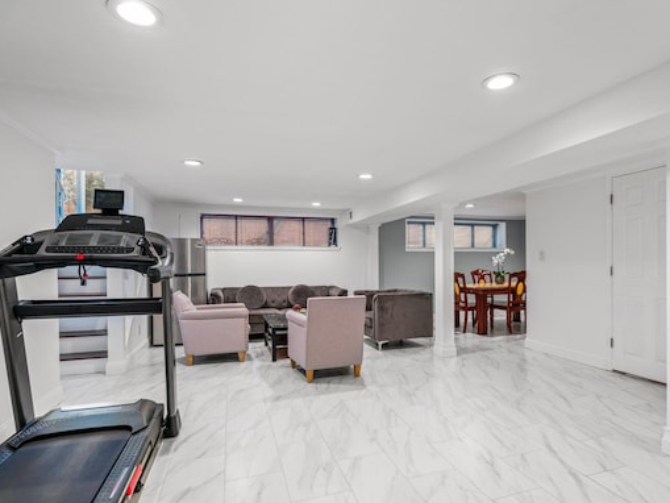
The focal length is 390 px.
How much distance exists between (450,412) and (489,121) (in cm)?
225

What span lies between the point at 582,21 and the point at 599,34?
15 centimetres

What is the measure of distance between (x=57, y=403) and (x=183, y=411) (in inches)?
45.9

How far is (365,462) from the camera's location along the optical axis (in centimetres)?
236

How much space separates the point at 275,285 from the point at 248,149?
4109 mm

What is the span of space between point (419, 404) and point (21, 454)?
262 centimetres

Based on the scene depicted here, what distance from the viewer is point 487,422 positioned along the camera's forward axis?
9.48 ft

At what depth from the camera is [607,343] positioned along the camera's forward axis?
4.16 m

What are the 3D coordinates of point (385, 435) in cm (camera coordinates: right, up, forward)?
(36, -129, 272)

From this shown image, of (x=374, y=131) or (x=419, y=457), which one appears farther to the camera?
(x=374, y=131)

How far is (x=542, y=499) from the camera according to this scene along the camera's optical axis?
1.91 metres

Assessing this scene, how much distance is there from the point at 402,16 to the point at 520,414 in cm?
292

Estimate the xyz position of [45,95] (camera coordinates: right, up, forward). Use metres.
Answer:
(-1.71, 0.93, 2.51)

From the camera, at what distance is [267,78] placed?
2198 millimetres

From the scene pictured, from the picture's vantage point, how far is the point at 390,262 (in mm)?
8382

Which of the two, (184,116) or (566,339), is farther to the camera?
(566,339)

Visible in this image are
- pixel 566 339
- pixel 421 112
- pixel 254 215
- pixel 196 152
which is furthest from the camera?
pixel 254 215

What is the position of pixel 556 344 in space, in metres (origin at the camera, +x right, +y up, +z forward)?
(2.86, -1.20, 4.85)

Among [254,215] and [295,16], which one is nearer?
[295,16]

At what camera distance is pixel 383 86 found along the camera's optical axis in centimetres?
225

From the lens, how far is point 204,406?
11.2 feet

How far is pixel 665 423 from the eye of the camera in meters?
2.73

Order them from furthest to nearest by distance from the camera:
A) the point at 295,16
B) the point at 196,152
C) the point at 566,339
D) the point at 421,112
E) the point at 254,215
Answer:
the point at 254,215 → the point at 566,339 → the point at 196,152 → the point at 421,112 → the point at 295,16
